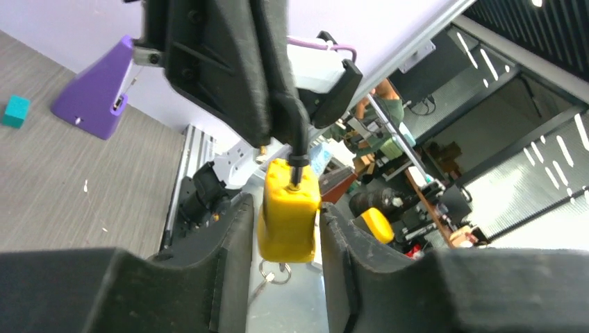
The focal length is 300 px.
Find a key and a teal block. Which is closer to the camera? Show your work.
Key: at (271, 275), depth ≈ 71.5 cm
Teal block: at (17, 107), depth ≈ 49.4 cm
Depths: 49.4 < 71.5
Answer: teal block
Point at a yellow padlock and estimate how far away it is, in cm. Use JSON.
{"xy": [291, 204], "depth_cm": 13.0}
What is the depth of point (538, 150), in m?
3.68
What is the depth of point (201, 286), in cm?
5.8
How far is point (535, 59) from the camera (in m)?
3.85
